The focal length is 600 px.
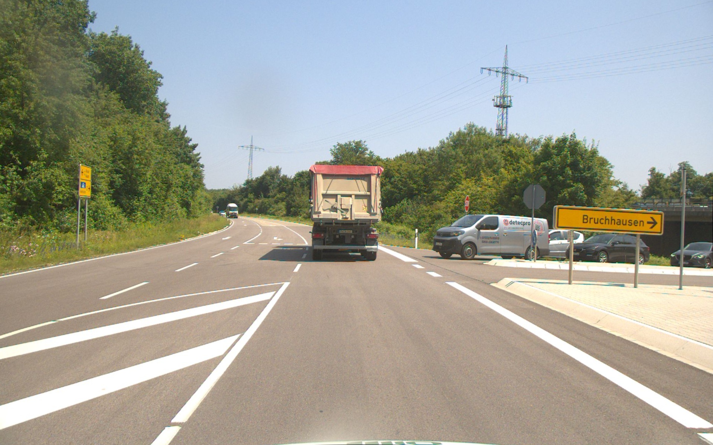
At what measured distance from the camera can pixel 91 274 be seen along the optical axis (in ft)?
53.5

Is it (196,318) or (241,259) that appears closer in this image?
(196,318)

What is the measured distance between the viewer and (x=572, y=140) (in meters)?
42.5

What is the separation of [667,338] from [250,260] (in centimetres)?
1656

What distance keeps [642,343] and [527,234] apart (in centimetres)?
1854

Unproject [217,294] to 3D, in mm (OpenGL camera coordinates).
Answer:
(-2929, -1458, -12146)

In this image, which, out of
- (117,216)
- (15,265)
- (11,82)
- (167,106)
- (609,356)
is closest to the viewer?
(609,356)

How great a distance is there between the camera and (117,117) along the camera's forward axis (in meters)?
47.3

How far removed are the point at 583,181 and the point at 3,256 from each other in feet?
112

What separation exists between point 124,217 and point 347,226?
27.4 meters

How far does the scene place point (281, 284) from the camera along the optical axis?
46.3ft

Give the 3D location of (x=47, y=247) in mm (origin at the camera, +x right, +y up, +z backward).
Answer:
(-11946, -1031, -22750)

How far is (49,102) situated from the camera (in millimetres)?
25710

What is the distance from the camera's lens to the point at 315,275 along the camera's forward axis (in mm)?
16293

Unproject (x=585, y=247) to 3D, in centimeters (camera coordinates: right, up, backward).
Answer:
(1022, -128, -2749)

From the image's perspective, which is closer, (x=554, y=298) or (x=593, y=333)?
(x=593, y=333)

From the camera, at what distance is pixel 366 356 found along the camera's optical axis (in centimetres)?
684

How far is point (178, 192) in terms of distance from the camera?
63.4 metres

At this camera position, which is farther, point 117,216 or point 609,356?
point 117,216

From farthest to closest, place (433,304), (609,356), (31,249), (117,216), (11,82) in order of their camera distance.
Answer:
1. (117,216)
2. (11,82)
3. (31,249)
4. (433,304)
5. (609,356)

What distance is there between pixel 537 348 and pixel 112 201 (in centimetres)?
4060

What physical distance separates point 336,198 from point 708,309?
43.5ft

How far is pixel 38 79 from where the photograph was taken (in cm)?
2585
